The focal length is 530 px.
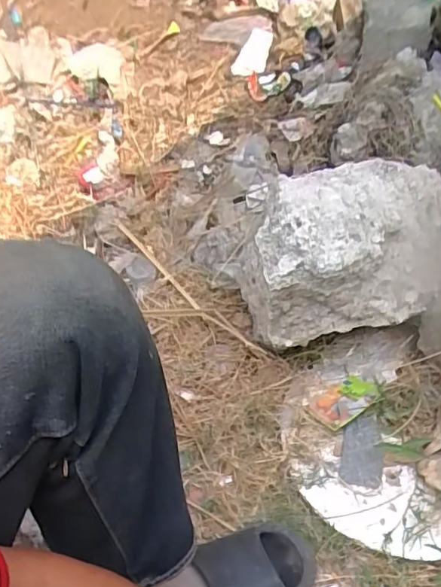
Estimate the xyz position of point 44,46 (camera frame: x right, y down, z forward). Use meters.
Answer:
(-0.396, -0.525, 1.416)

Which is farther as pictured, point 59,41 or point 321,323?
point 59,41

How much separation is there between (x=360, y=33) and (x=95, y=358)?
121.7 centimetres

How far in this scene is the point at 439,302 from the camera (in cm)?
76.1

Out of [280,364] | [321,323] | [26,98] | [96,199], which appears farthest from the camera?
[26,98]

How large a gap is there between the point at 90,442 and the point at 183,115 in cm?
103.8

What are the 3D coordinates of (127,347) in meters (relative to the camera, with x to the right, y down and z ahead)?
(-0.060, 0.039, 0.351)

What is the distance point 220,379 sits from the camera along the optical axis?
0.86 meters

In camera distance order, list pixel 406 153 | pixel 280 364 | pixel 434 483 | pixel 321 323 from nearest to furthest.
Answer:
pixel 434 483 → pixel 321 323 → pixel 280 364 → pixel 406 153

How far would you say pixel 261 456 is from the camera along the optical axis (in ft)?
2.45

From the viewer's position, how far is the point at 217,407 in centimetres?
82.7

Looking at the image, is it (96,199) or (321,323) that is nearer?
(321,323)

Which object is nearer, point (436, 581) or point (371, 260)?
point (436, 581)

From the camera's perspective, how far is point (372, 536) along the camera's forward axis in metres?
0.65

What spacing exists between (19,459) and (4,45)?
1.25 meters

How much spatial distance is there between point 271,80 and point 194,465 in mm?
911

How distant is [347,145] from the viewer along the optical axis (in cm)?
101.8

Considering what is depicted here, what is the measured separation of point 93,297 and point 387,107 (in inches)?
33.15

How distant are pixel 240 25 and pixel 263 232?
89.5 cm

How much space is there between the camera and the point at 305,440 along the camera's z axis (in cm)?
76.9

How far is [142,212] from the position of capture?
1.09m

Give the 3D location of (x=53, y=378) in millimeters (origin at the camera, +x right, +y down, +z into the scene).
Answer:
(-99, 54, 318)

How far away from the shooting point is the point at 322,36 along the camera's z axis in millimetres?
1369
